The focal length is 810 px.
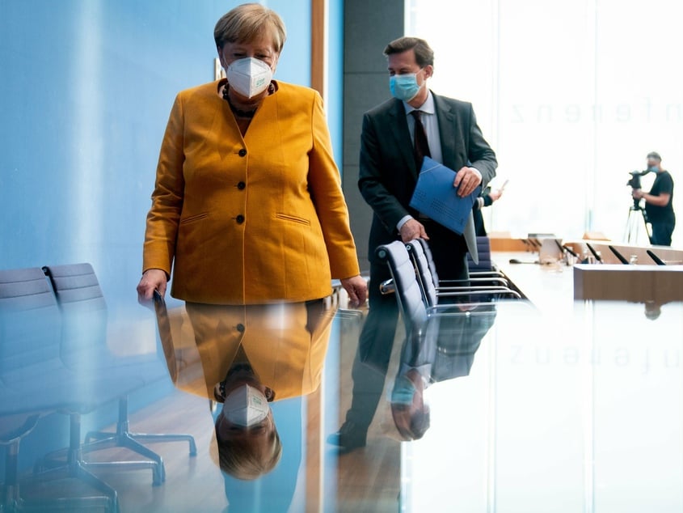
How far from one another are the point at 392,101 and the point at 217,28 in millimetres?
1125

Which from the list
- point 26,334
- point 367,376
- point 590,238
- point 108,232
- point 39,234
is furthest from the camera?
point 590,238

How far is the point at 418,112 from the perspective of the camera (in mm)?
2694

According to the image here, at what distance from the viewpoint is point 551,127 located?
410 inches

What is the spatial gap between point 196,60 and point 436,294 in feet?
8.82

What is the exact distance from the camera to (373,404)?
580 mm

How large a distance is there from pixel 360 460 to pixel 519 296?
8.60 ft

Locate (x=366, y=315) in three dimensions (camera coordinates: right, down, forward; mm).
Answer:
(46, 107, 1481)

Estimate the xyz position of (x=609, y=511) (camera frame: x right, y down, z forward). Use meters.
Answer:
(0.13, 0.12, 0.38)

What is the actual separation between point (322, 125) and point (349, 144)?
8745 millimetres

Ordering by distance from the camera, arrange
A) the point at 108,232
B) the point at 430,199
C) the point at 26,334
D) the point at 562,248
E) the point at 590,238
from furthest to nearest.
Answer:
the point at 590,238
the point at 562,248
the point at 108,232
the point at 430,199
the point at 26,334

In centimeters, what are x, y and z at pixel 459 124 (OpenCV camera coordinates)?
(39, -44, 269)

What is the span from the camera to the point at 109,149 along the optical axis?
355cm

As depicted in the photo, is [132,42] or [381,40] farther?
[381,40]

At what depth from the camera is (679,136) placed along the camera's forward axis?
10404 millimetres

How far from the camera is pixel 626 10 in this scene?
10363mm

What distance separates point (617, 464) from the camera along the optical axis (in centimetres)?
46

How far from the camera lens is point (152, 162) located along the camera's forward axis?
407 cm

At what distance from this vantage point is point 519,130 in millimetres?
10351

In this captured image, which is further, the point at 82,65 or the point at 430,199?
the point at 82,65

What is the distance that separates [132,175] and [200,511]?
141 inches

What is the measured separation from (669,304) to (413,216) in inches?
37.8

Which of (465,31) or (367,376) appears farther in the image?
(465,31)
